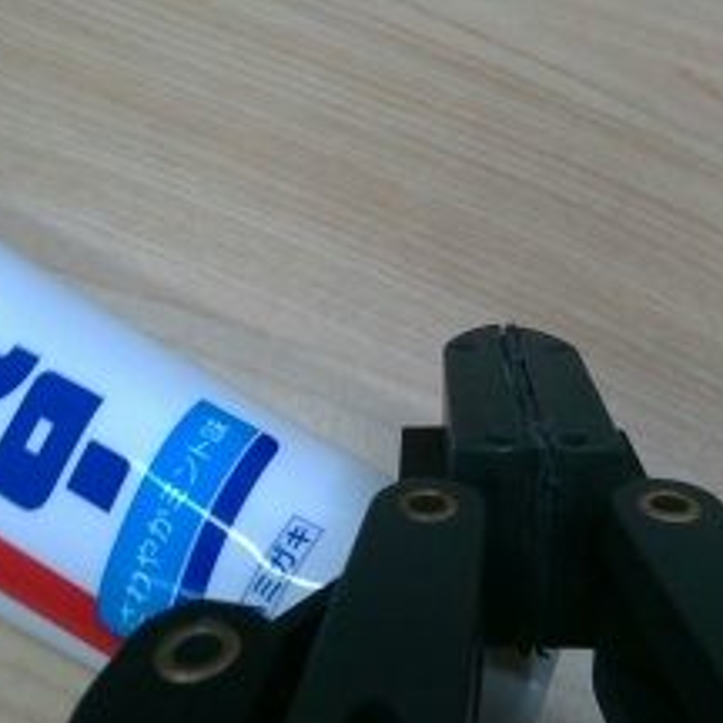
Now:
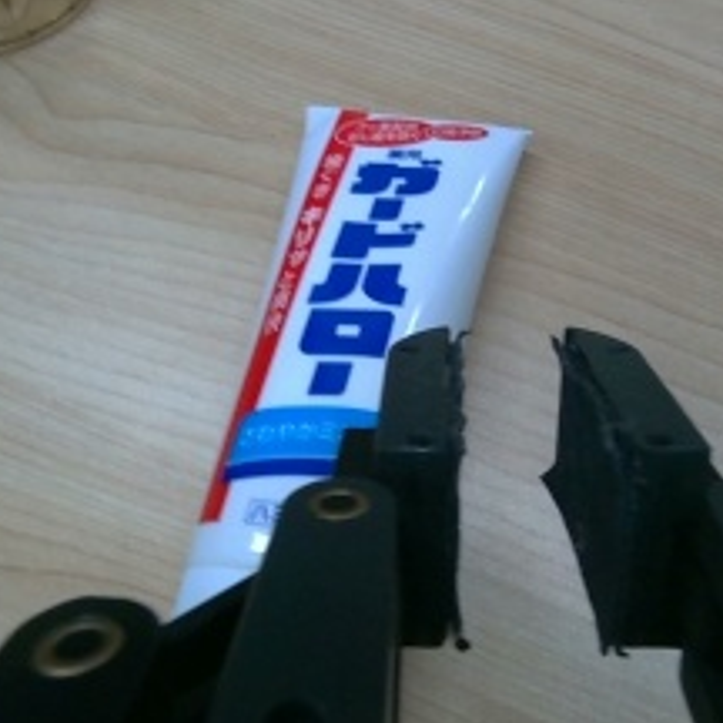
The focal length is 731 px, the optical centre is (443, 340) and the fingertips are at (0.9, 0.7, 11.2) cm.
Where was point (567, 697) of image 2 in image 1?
out of view
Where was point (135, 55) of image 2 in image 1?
out of view
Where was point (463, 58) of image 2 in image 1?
[271, 69]
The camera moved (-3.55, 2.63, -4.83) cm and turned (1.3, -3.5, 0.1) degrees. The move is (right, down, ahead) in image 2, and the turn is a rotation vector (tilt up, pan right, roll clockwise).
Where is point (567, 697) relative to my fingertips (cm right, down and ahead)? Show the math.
Match in image 1: out of view, so can't triangulate
Estimated depth ≈ 14.5 cm
Right of the camera = (x - centre x) * depth / focal length = (567 - 443) * 14.5 / 731 = 2.5 cm
Down from the camera = (y - centre y) * depth / focal length = (697 - 340) * 14.5 / 731 = 7.1 cm
Offset = (right, down, depth) - fingertips = (2.5, 7.1, 14.5) - (0.9, 0.7, 11.2) = (1.6, 6.4, 3.3) cm
Between the fingers? no
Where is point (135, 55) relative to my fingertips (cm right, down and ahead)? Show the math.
Match in image 1: out of view, so can't triangulate
Estimated depth ≈ 22.0 cm
Right of the camera ≈ -9.4 cm
Down from the camera ≈ -8.7 cm
Offset = (right, down, depth) - fingertips = (-9.4, -8.7, 22.0) - (0.9, 0.7, 11.2) = (-10.3, -9.4, 10.8) cm
Between the fingers? no
